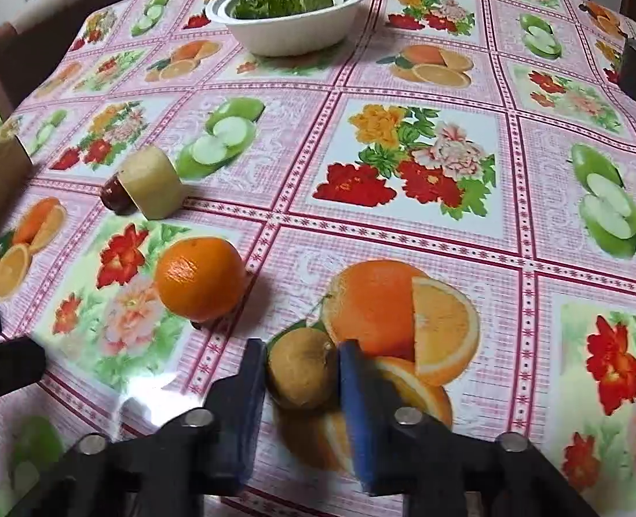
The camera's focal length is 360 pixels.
How far from the camera would you say pixel [218, 117] is in cm? Just the number.
Answer:
23.6
How far from the camera would you say pixel [497, 123] is in cm? Just the number.
Answer:
20.1
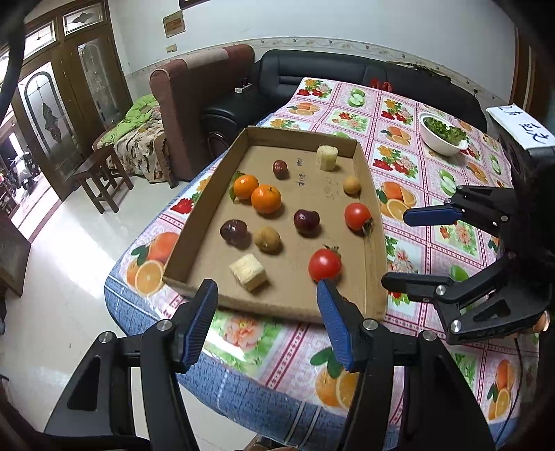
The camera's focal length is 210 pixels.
How far from the camera would you say pixel [384, 201] is in cm? Just the number.
Answer:
28.5
How far from the camera would you say pixel [331, 289] is in cm? Just the number.
Answer:
10.4
